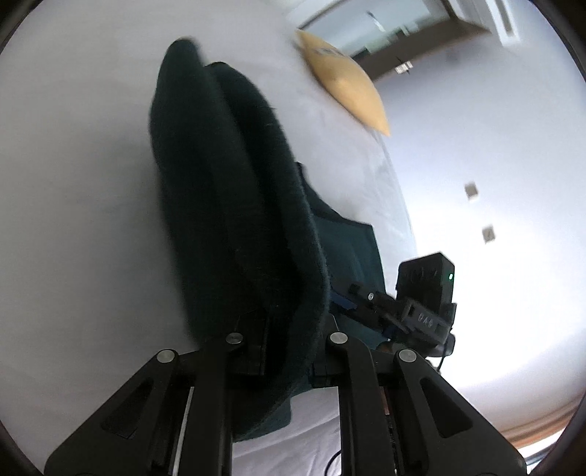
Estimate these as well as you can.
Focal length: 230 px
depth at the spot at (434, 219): 163 cm
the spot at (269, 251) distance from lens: 10 cm
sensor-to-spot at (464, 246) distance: 142 cm
